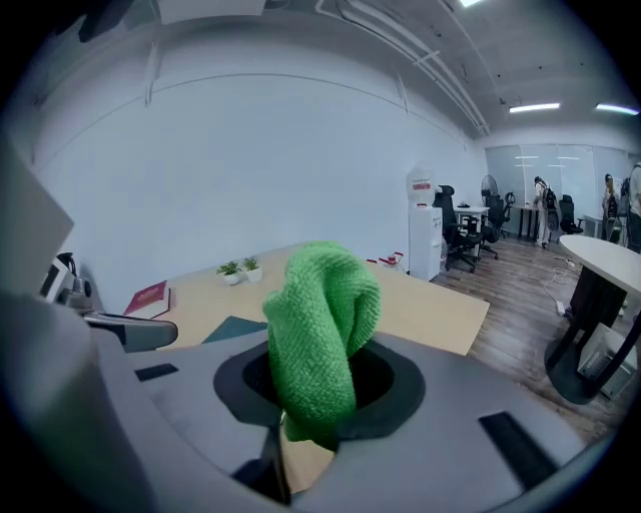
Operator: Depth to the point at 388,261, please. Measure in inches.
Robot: 47.1
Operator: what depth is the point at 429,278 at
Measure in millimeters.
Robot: 1519
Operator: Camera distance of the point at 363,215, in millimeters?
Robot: 1319
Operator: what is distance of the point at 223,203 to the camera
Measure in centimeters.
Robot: 86.0
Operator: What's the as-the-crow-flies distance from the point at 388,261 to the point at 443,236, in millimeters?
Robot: 1112
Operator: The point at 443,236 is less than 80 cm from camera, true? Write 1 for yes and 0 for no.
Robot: 0
